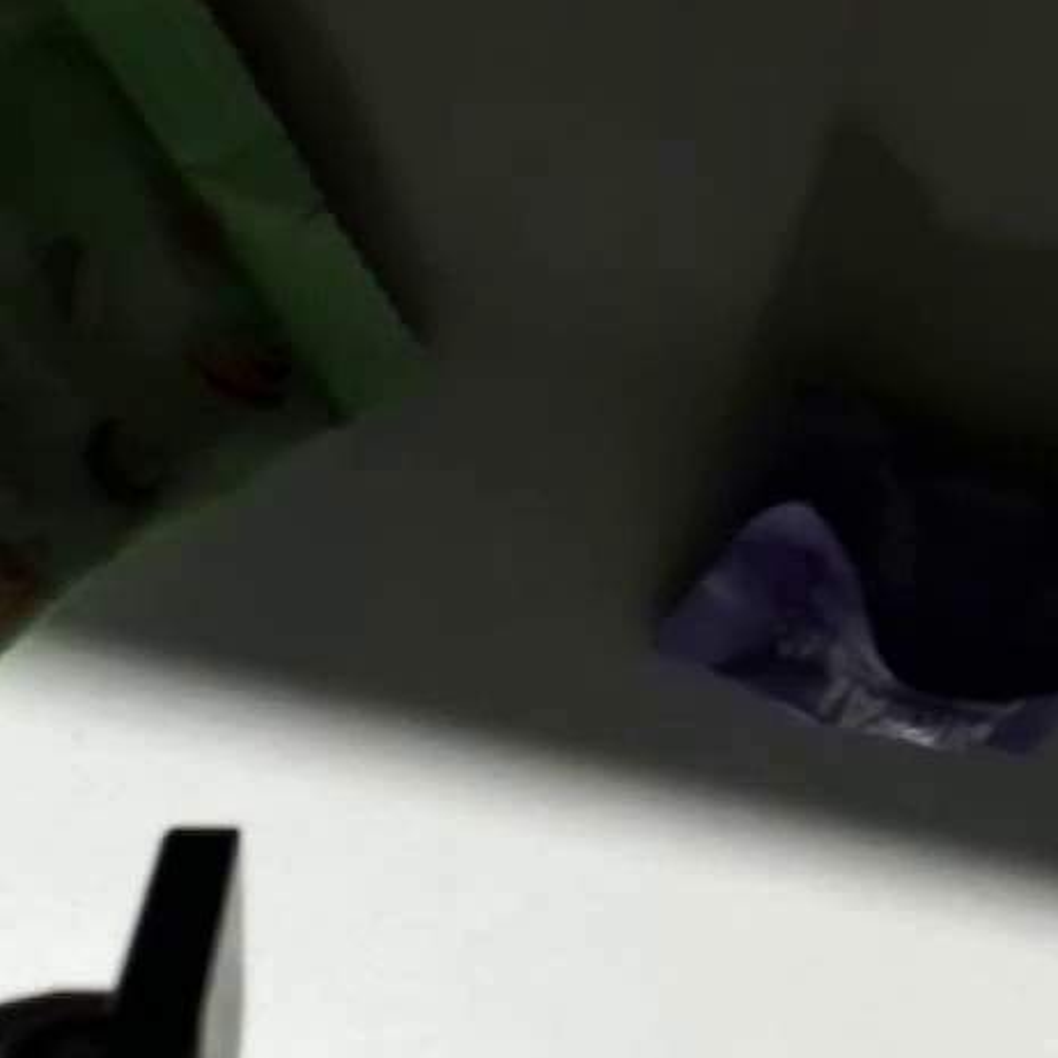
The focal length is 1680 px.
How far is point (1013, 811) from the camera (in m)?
0.268
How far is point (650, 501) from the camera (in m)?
0.235
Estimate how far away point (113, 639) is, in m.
0.236
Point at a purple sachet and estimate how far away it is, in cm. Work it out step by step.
Pixel: (921, 602)
Edges: (887, 737), (975, 466)
Span in the image = √((975 - 887)² + (737 - 466)²) = 285 px
Real span ≈ 3.9 cm
Depth = focal length × real span / span in the image = 1680 × 3.9 / 285 = 23.0 cm
